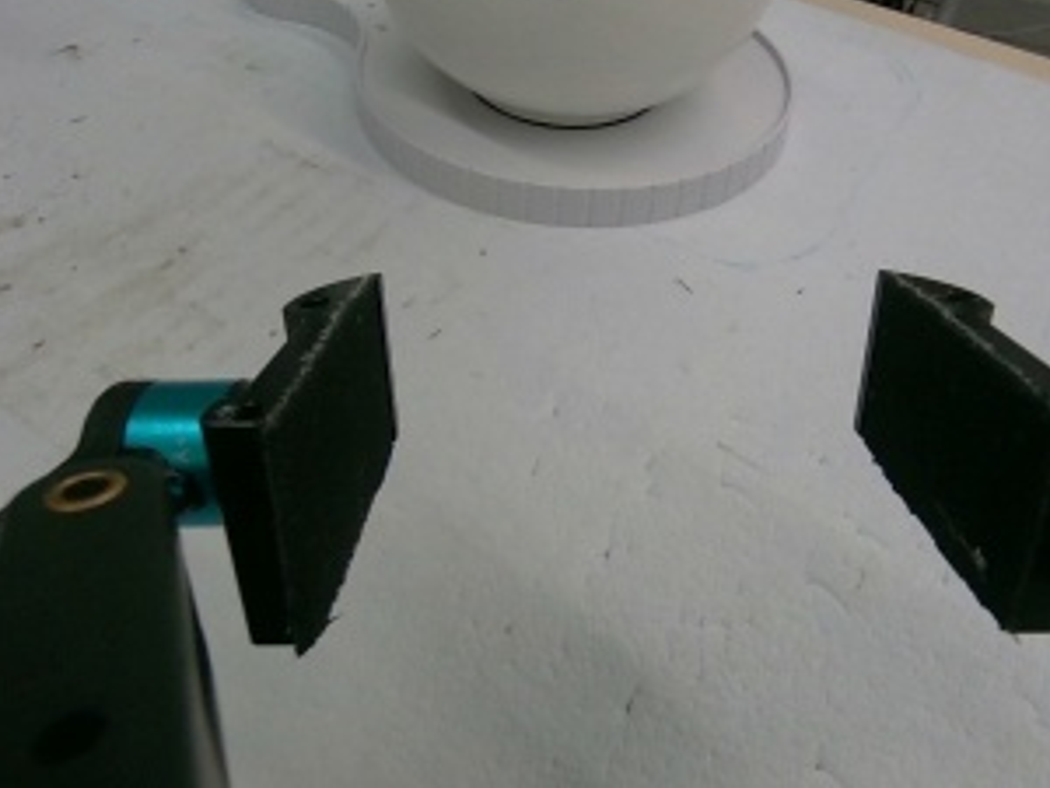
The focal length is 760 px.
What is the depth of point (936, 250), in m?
0.25
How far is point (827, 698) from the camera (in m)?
0.15
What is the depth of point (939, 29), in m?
0.36
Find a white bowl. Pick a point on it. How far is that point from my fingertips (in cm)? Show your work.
Where the fingertips would meet: at (626, 411), depth: about 11.2 cm
White bowl: at (586, 47), depth: about 21.8 cm
Ahead = object depth - fingertip depth = 21.8 - 11.2 = 10.6 cm
Right of the fingertips: about -0.3 cm
Down from the fingertips: about -9.8 cm
Distance = sqrt(ahead^2 + right^2 + down^2) = sqrt(10.6^2 + (-0.3)^2 + (-9.8)^2) = 14.4 cm
